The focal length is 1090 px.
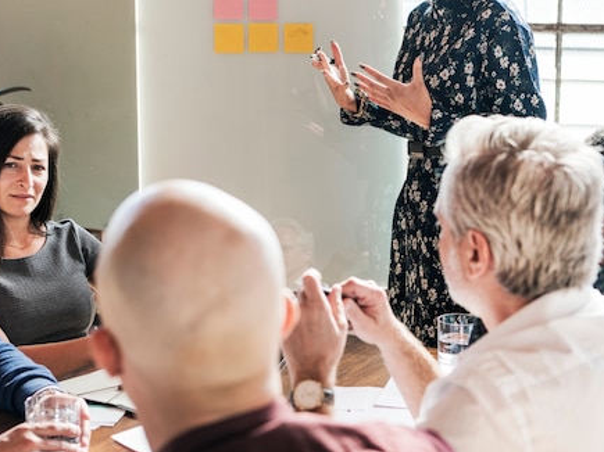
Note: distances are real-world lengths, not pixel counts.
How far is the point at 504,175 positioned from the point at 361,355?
41.3 inches

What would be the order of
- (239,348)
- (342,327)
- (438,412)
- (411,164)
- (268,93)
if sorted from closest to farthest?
1. (239,348)
2. (438,412)
3. (342,327)
4. (411,164)
5. (268,93)

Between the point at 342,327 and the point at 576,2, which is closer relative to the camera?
the point at 342,327

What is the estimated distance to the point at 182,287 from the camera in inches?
40.9

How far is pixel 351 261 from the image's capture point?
4.36 m

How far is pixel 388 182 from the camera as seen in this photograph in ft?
14.2

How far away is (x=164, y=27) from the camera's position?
4424mm

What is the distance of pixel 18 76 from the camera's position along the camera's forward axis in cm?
471

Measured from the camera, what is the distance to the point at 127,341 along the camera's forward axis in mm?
1076

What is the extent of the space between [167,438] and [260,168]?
3.34 meters

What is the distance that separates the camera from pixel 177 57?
4431 mm

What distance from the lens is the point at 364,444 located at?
1.11 metres

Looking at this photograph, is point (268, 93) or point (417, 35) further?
point (268, 93)

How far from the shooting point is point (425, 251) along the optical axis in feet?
11.4

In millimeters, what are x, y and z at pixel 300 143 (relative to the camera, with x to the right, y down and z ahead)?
(-6, -326, 4321)

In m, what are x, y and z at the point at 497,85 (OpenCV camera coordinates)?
(0.58, -0.42, 3.26)

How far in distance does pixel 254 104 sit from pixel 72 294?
1.62m

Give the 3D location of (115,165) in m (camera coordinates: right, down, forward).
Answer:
(-0.78, -0.25, 4.59)

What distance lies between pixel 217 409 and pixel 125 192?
3.61 metres

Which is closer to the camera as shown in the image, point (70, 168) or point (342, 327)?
point (342, 327)

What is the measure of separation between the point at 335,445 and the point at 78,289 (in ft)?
6.46

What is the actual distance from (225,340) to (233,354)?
17 millimetres

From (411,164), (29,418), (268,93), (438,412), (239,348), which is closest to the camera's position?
(239,348)
